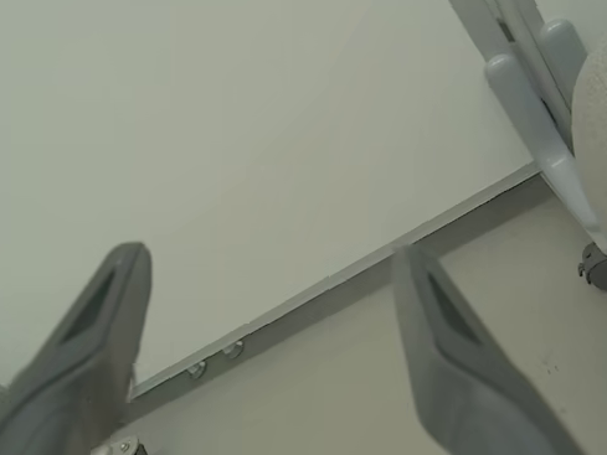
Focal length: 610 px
> Please tell me whether the surface at (338, 34) or the surface at (488, 190) is farther from the camera.
the surface at (488, 190)
> Next: the surface at (88, 11) or the surface at (243, 201), which is closer to the camera?
the surface at (88, 11)
> Is the surface at (312, 313) nearer the camera than the surface at (381, 130), or is it the reverse?
the surface at (381, 130)
> Judging from the image, how far is the surface at (243, 201) from the surface at (488, 190)?
33.1 cm
> Distance of the surface at (442, 112) from camera < 200 cm? Return a boolean.
true
> How far from the surface at (312, 313) is the surface at (88, 11)?
57.8 cm
